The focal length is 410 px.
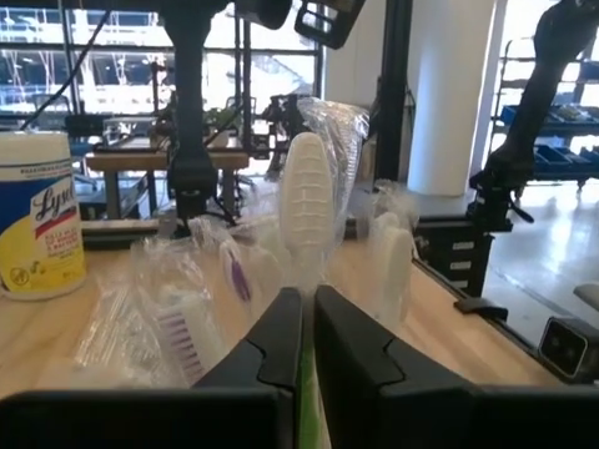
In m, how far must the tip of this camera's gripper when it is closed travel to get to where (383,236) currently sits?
0.099

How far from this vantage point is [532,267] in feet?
9.791

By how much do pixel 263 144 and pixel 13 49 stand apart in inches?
131.04

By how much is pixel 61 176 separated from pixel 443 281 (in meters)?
0.550

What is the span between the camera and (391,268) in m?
0.196

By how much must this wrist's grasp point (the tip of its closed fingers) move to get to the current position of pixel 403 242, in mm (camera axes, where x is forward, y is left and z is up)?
(85, -47, 11)

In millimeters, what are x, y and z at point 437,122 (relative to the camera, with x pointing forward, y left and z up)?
(4538, -1504, 1115)

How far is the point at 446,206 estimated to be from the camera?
4372 mm

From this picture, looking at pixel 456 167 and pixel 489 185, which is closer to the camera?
pixel 489 185

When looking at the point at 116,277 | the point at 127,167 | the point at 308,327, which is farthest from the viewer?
the point at 127,167

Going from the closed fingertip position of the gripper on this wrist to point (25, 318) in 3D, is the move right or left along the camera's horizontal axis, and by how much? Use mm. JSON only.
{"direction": "left", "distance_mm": 336}

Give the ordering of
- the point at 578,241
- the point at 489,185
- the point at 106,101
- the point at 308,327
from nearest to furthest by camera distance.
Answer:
the point at 308,327
the point at 489,185
the point at 578,241
the point at 106,101

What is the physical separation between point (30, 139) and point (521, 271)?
3.123 m

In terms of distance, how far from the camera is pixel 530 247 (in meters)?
3.393

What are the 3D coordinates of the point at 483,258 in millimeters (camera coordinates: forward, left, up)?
(845, -373, -70)

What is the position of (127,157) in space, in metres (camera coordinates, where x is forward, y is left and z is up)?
(1.862, 0.813, 0.316)

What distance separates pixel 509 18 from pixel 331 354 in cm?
560.8

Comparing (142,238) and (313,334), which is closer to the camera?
(313,334)

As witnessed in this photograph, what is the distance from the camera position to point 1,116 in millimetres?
4100

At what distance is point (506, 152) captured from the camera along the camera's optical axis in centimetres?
78.9

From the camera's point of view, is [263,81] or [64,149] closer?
[64,149]

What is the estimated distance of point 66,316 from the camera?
47.6cm

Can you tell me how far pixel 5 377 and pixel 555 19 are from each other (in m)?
0.889

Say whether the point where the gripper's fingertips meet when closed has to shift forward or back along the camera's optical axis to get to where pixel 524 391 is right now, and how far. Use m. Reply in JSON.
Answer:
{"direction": "back", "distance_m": 0.073}

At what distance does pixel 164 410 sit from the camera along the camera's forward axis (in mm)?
34

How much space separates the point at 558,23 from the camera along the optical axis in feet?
2.190

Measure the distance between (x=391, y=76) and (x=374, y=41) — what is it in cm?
462.9
